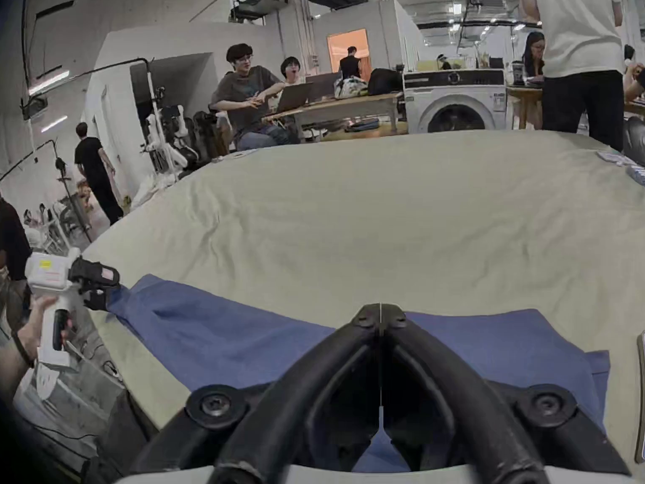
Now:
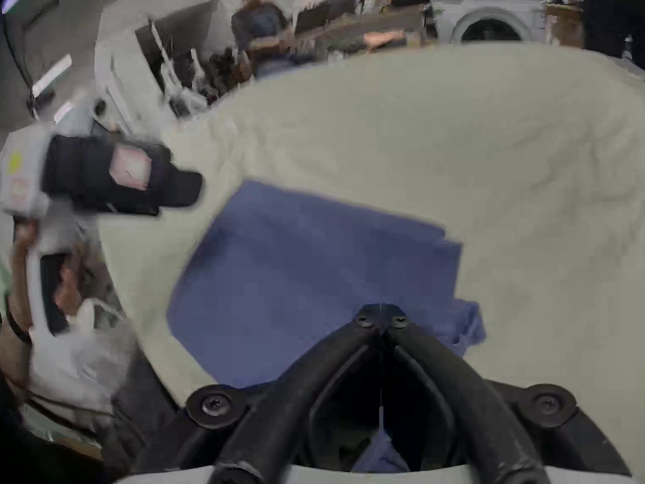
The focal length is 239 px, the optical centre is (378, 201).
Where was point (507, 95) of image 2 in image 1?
[456, 194]
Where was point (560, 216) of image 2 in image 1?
[481, 303]
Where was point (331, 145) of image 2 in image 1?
[306, 241]
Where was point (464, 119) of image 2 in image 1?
[415, 221]
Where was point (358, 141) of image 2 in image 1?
[328, 239]
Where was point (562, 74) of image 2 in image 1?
[511, 164]
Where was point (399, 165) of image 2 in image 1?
[359, 264]
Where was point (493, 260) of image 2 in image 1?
hidden
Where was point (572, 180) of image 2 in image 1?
[497, 272]
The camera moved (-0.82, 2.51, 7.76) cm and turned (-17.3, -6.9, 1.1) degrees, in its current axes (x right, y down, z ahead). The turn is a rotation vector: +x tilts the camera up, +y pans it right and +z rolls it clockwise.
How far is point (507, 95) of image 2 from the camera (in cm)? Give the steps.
Same point in image 1: (456, 194)
Lens distortion: too large to triangulate
Depth ~ 33.2 cm
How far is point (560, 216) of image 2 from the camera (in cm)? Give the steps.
Same point in image 1: (481, 303)
Lens distortion: too large to triangulate
Depth ~ 16.4 cm
